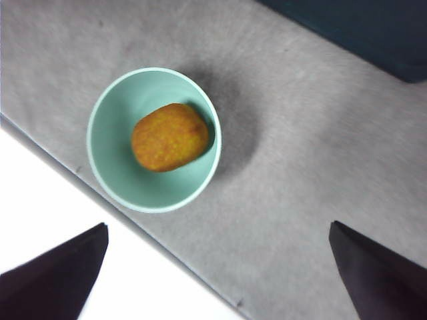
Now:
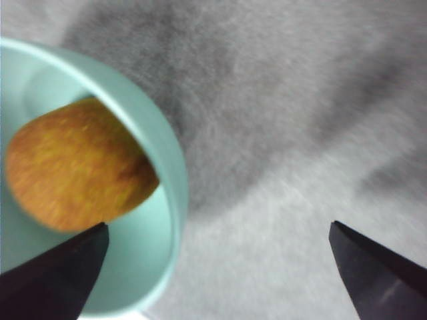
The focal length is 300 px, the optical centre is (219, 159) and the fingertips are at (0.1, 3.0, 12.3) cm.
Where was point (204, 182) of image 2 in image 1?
[227, 154]
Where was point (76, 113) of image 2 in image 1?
[172, 105]
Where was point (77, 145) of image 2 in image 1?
[173, 115]
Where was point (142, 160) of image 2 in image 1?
[200, 126]
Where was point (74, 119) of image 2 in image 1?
[173, 106]
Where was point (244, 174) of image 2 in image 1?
[249, 146]
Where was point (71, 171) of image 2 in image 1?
[169, 128]
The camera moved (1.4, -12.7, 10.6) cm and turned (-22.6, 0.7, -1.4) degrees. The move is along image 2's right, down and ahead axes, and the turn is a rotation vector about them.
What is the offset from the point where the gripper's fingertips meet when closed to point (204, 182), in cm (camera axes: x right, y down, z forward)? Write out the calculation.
Match in image 1: (227, 154)
Lens distortion: small
Without the rotation = (227, 154) rotated by (22.6, -0.7, 1.4) degrees = (226, 28)
Shift in y = 28 - 182 = -154 px
Pixels from centre = 28 - 159 = -131 px
Depth = (focal length × move down - pixels from centre × move ahead) / shift = (300 × (-12.7) - (-131) × 10.6) / (-154) = (-3810 - (-1388.6)) / (-154) = -2421.4 / (-154) = 15.7 cm
Right of the camera = (x - centre x) × depth / focal length = (204 - 219) × 15.7 / 300 = -0.8 cm
Down from the camera = (y - centre y) × depth / focal length = (182 - 159) × 15.7 / 300 = 1.2 cm
Offset = (right, down, depth) - fingertips = (-0.8, 1.2, 15.7) - (0.1, 3.0, 12.3) = (-0.9, -1.8, 3.4) cm
If I closed now, would that point be between the fingertips? no
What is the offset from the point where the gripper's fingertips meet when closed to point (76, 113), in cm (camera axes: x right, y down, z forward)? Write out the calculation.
Match in image 1: (172, 105)
Lens distortion: small
Without the rotation = (172, 105) rotated by (22.6, -0.7, 1.4) degrees = (163, -36)
Shift in y = -36 - 113 = -149 px
Pixels from centre = -36 - 159 = -195 px
Depth = (focal length × move down - pixels from centre × move ahead) / shift = (300 × (-12.7) - (-195) × 10.6) / (-149) = (-3810 - (-2067)) / (-149) = -1743 / (-149) = 11.7 cm
Right of the camera = (x - centre x) × depth / focal length = (76 - 219) × 11.7 / 300 = -5.6 cm
Down from the camera = (y - centre y) × depth / focal length = (113 - 159) × 11.7 / 300 = -1.8 cm
Offset = (right, down, depth) - fingertips = (-5.6, -1.8, 11.7) - (0.1, 3.0, 12.3) = (-5.7, -4.8, -0.6) cm
If I closed now, would that point be between the fingertips? no
